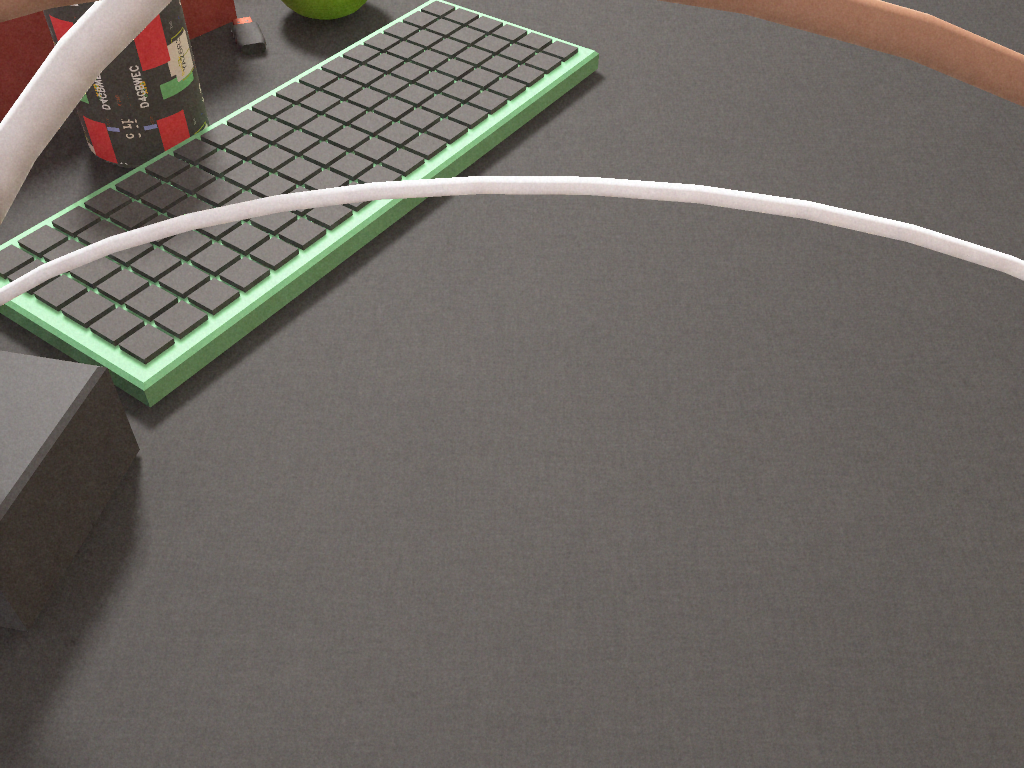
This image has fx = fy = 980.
I need to know which of the keyboard at pixel [280, 143] and the USB stick at pixel [248, 36] is farther from the camera.
the USB stick
quick q: the point at [818, 38] farther from cam than the point at [78, 237]? Return a boolean.
true
distance from camera to the point at [864, 97]?
around 23.6 in
how far away is the point at [578, 192] from the camera in this shot
around 9.1 in
